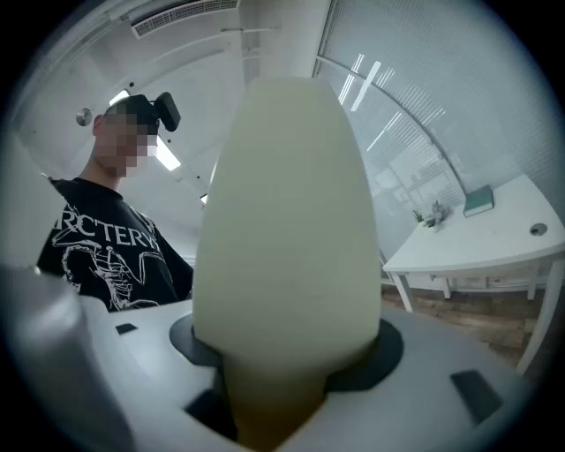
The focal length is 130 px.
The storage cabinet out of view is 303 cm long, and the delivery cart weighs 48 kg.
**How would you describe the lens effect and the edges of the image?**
Strong fisheye distortion with dark corners.

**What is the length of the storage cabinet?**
The storage cabinet is 303 cm long.

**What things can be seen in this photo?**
A person with a blurred face and a headset, a large pale rounded object, a white table with a small plant and a book-like green item, and a ceiling vent are in view.

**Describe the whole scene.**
A wide fisheye view shows a bright room with a large pale, tapered object filling the middle of the frame. On the left stands a person in a black printed shirt with a device on their head and a pixelated face. On the right, a white table holds a small plant and a flat green item in front of a glassy wall with blinds.

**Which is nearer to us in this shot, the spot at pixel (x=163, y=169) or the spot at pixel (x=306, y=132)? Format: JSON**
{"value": "spot at pixel (x=306, y=132)"}

